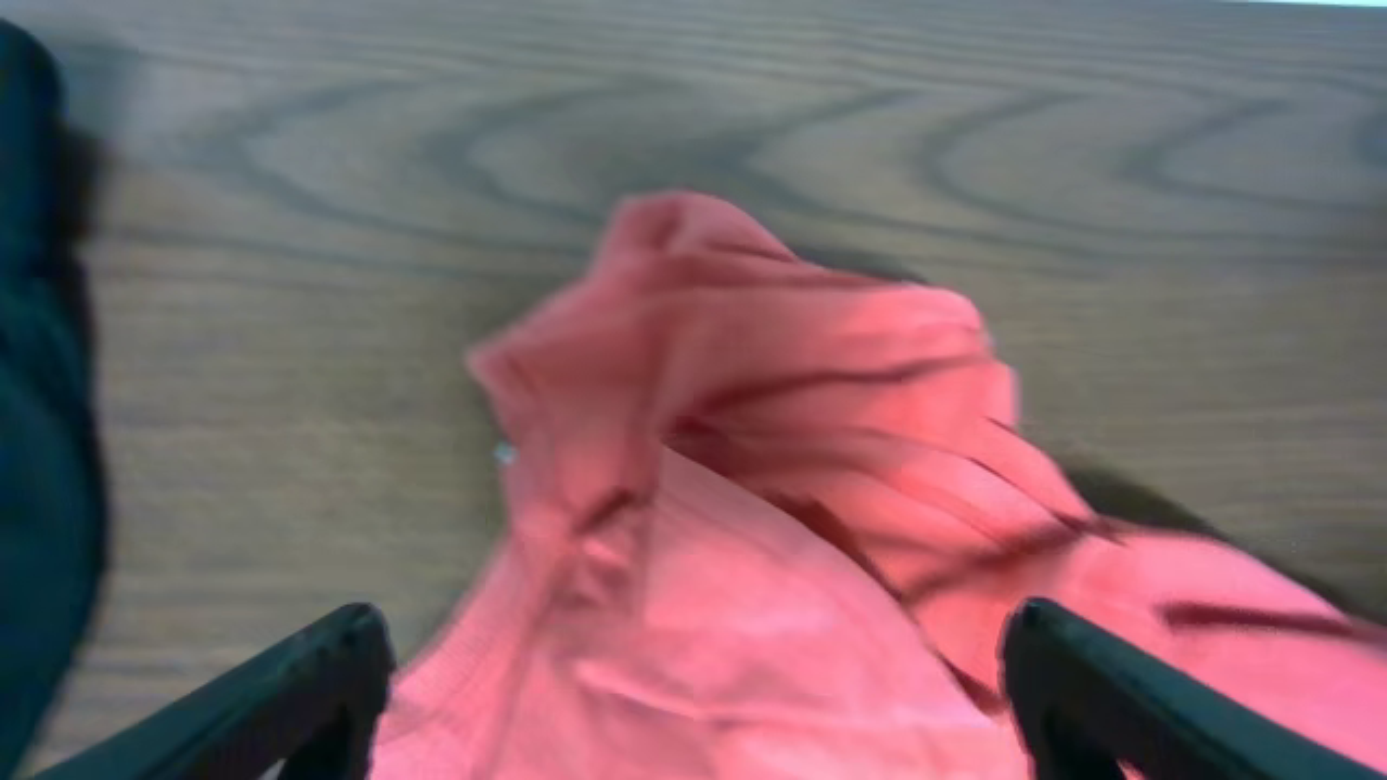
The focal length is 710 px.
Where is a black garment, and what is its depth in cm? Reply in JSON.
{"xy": [50, 475], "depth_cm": 21.8}
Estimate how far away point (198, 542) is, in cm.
22.4
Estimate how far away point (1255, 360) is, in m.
0.303
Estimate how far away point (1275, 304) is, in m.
0.313
